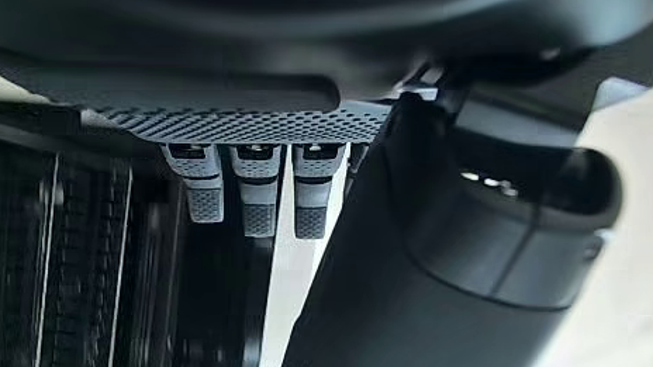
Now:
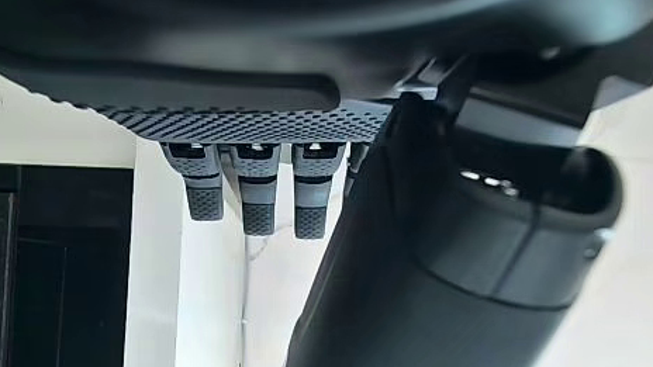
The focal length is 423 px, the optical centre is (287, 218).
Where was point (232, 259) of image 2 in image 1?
hidden
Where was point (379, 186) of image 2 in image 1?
on the gripper
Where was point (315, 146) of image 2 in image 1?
on the gripper
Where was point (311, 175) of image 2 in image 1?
on the gripper
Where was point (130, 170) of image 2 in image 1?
hidden
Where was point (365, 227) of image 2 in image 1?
on the gripper
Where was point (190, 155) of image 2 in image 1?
on the gripper
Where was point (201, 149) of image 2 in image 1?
on the gripper
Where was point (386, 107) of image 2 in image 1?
on the gripper
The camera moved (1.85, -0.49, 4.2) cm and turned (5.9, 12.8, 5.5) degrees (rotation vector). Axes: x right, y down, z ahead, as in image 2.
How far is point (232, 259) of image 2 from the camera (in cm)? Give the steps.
Match in image 1: hidden, so can't triangulate
Depth ~ 51.3 cm
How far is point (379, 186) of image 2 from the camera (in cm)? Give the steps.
Match in image 1: it moves with the camera, so can't triangulate
Depth ~ 6.1 cm
